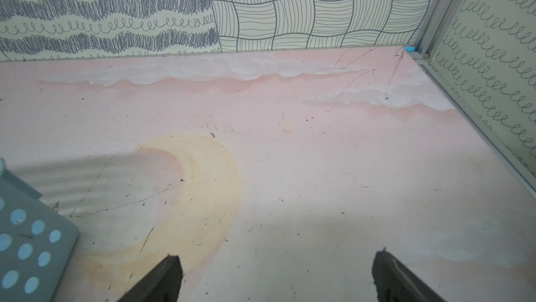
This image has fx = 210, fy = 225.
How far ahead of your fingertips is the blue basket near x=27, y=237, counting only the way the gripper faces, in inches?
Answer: ~1.2 in.
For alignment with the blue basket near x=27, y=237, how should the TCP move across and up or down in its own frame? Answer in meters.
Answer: 0.160 m left, 0.021 m down.
